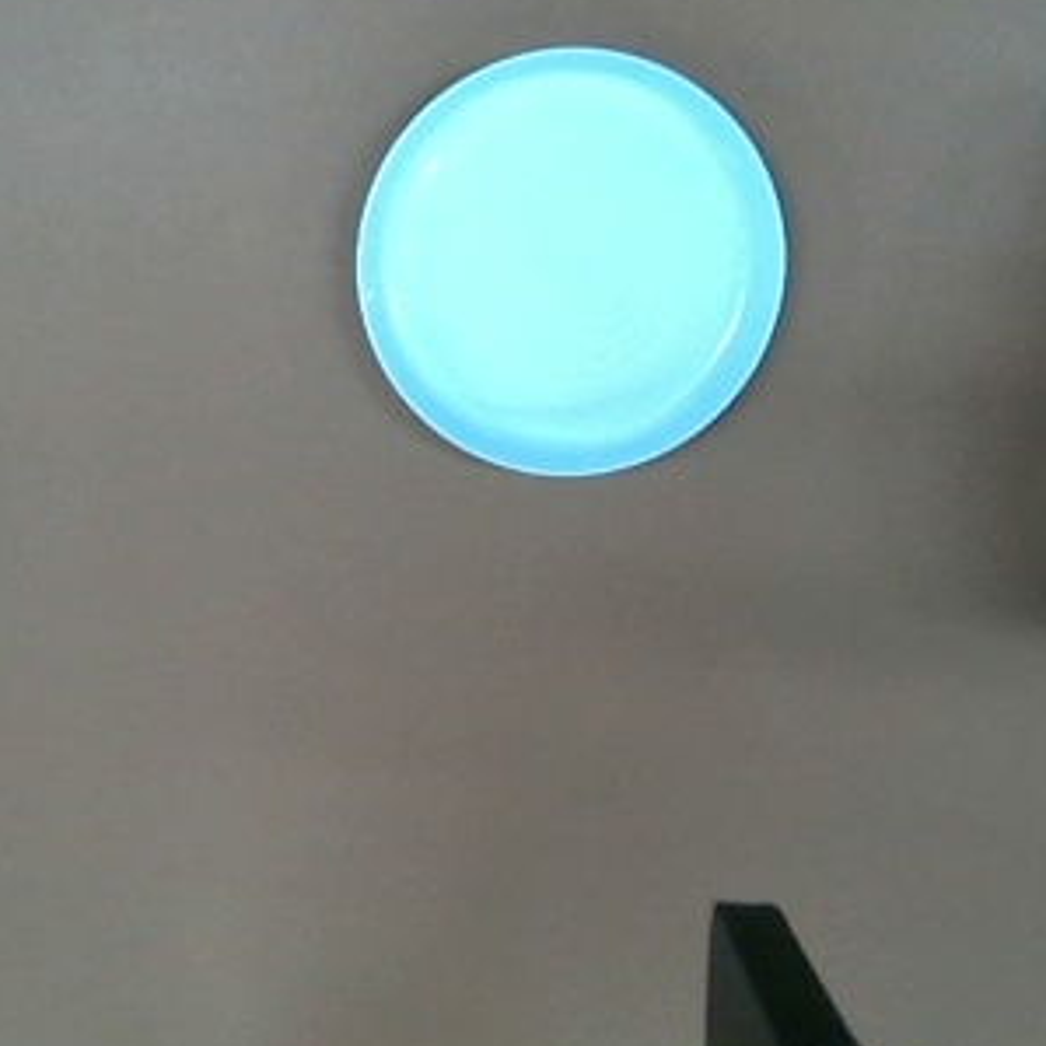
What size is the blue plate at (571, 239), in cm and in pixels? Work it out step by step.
Actual size ≈ 18.6 cm
Edge pixels: (358, 262), (785, 262)
Size in pixels = 785 - 358 = 427 px
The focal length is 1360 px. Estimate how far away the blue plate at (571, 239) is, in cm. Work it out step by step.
Distance = focal length · actual size / size in pixels = 1360 · 18.6 / 427 = 59.2 cm
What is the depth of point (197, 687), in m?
0.662
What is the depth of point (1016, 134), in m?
0.580
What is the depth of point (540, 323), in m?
0.606
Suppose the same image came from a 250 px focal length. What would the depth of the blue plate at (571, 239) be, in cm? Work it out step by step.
Distance = focal length · actual size / size in pixels = 250 · 18.6 / 427 = 10.9 cm
